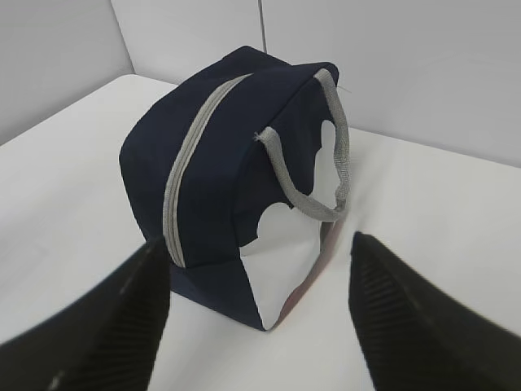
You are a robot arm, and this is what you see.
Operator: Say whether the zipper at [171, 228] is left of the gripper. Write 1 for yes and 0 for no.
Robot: 1
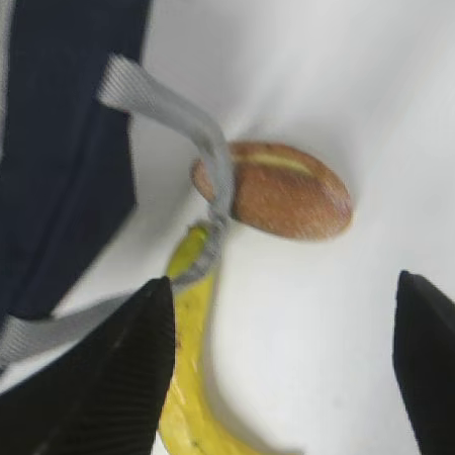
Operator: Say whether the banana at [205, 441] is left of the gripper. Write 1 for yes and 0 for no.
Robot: 1
